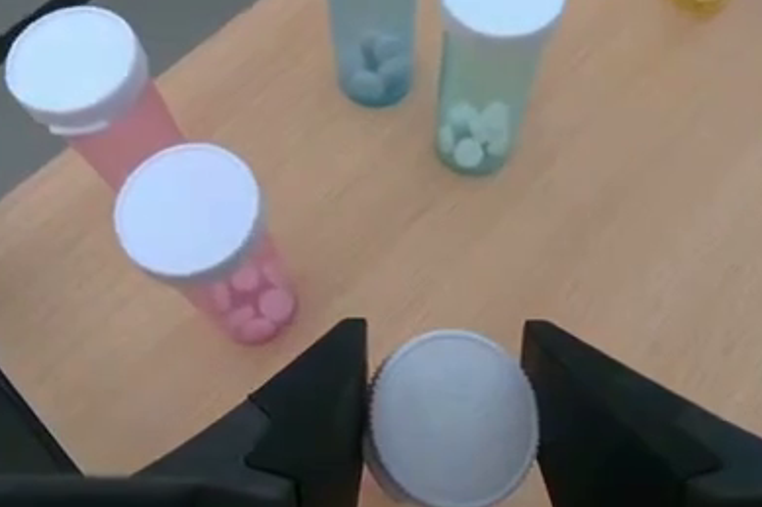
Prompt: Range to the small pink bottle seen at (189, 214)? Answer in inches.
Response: Roughly 4.3 in.

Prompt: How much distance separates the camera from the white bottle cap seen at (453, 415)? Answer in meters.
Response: The camera is 0.084 m from the white bottle cap seen at (453, 415).

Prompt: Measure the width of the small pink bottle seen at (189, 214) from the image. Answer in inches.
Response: I'd put it at 0.9 in.

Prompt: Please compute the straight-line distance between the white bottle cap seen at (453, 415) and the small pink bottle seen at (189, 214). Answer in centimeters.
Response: 5.7 cm or so.

